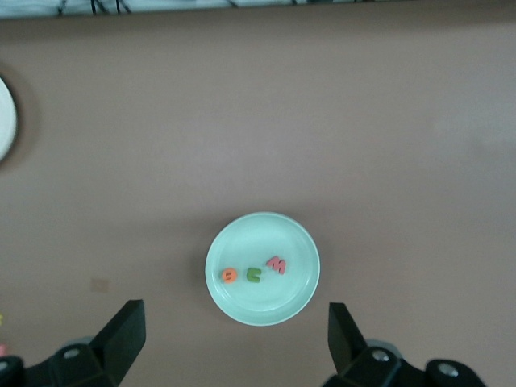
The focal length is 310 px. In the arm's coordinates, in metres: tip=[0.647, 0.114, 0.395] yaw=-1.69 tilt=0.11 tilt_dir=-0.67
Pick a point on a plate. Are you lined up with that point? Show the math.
Plate: at (262, 261)
Where the gripper would land: (239, 224)
Error right in the picture ~ 0.040 m
Error up in the picture ~ -0.068 m
Picture right, in the arm's axes = (cos(yaw), sin(yaw)) = (cos(-1.69), sin(-1.69)) = (-0.119, -0.993)
Picture up, in the arm's axes = (-sin(yaw), cos(yaw)) = (0.993, -0.119)
Move = error right * picture right + error up * picture up = 0.040 * (-0.119, -0.993) + (-0.068) * (0.993, -0.119) = (-0.072, -0.032) m
Goal = tip + move = (0.647, 0.114) + (-0.072, -0.032) = (0.575, 0.082) m
Length of the move = sqrt((-0.072)**2 + (-0.032)**2) = 0.079 m
Lined up (within 0.02 m)? 0.079 >= 0.02, so no
